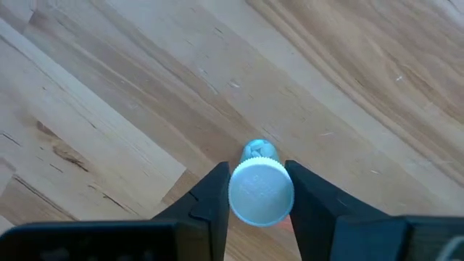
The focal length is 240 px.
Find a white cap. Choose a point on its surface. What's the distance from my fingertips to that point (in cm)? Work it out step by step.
Where the fingertips would meet: pixel (259, 170), depth ≈ 10.9 cm
White cap: pixel (262, 192), depth ≈ 9.1 cm
Forward = object depth − fingertip depth = 9.1 − 10.9 = -1.8 cm
Right of the fingertips ≈ -0.1 cm
Down from the fingertips ≈ 0.5 cm
Straight-line distance = √(forward² + right² + down²) = √((-1.8)² + (-0.1)² + 0.5²) = 1.9 cm
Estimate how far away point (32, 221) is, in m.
0.18
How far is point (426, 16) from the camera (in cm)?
12.8
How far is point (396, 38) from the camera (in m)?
0.13
